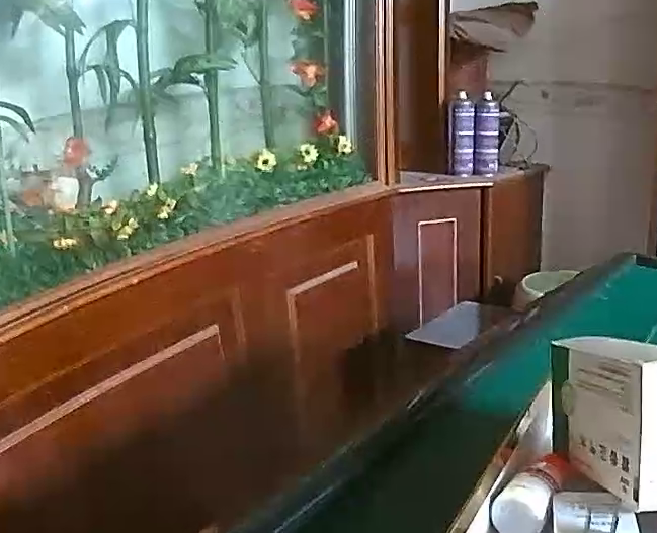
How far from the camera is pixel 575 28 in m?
1.643

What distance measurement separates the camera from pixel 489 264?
1584 millimetres

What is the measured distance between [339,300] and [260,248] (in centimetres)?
28.5

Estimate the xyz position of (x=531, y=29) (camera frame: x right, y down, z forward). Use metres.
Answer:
(0.561, -0.739, 1.725)

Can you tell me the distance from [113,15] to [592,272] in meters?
0.853

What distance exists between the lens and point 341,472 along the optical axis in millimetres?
345

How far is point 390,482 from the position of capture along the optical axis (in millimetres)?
338

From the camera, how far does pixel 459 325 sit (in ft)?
4.240

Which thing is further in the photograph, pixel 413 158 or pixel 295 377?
pixel 413 158

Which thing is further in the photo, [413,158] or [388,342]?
[413,158]

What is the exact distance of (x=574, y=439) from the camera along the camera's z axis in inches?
11.92

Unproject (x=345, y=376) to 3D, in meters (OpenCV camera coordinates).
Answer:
(0.038, 0.251, 1.412)

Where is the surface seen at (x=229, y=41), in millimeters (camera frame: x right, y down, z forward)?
(-212, -444, 1171)

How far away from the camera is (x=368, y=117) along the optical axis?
1444mm

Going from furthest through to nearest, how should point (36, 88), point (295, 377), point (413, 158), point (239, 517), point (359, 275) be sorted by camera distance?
point (413, 158) > point (359, 275) > point (295, 377) > point (36, 88) > point (239, 517)

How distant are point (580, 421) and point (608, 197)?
157.9 centimetres

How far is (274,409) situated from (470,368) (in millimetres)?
839

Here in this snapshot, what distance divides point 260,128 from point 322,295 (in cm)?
37.6

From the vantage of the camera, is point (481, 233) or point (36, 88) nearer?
point (36, 88)

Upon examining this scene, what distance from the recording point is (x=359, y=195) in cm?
138.2

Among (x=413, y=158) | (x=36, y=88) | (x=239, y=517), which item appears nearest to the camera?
(x=239, y=517)

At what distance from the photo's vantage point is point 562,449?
316 mm

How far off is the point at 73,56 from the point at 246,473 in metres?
0.832
